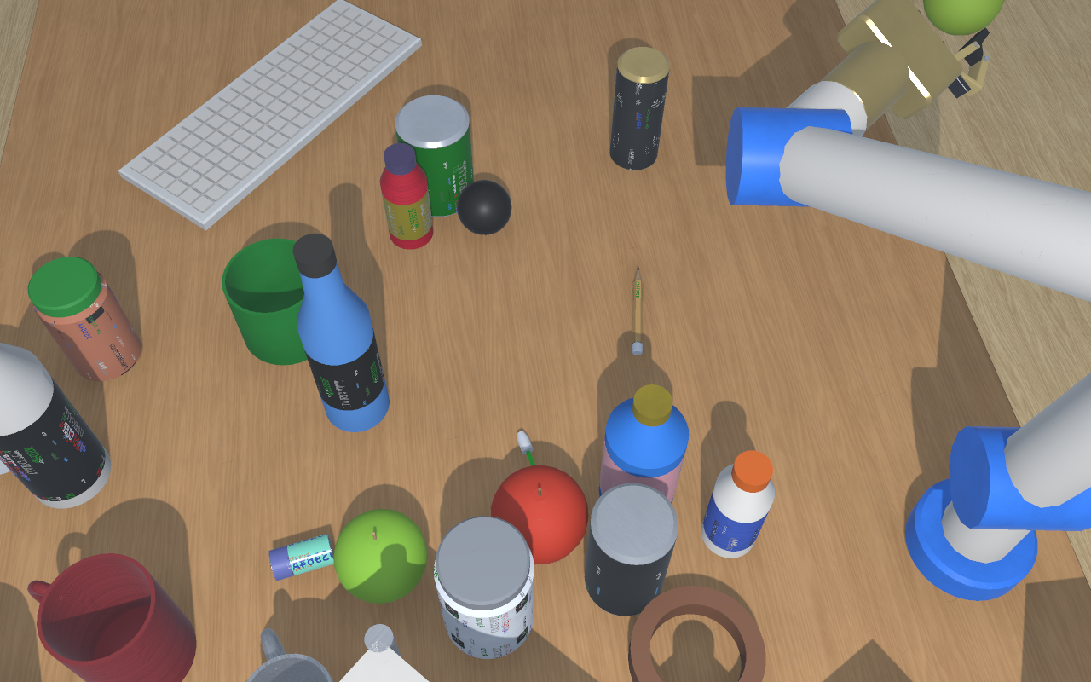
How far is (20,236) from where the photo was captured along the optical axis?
106.8 centimetres

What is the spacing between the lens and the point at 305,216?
1.086m

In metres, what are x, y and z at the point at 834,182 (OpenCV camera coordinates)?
(0.206, -0.113, 0.728)

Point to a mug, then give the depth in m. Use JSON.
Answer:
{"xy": [267, 291], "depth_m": 1.014}

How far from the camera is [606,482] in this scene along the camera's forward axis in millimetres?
864

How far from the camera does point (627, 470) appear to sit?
0.813 m

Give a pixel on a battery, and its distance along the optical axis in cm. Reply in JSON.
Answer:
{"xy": [301, 557], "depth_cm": 84.8}

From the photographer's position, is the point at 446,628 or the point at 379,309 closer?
the point at 446,628

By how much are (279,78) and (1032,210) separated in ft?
2.831

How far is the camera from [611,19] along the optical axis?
4.164 feet

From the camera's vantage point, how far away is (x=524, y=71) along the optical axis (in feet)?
3.987

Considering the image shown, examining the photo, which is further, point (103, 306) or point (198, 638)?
point (103, 306)

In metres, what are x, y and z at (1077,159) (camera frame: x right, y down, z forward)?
(1.032, -0.351, 1.979)

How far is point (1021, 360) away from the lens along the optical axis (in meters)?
1.720

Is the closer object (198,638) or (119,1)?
(198,638)

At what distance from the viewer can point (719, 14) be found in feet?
4.185

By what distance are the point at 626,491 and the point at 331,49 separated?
70.4 centimetres

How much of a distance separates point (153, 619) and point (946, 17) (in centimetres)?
82.5

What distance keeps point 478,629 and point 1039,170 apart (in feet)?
5.425
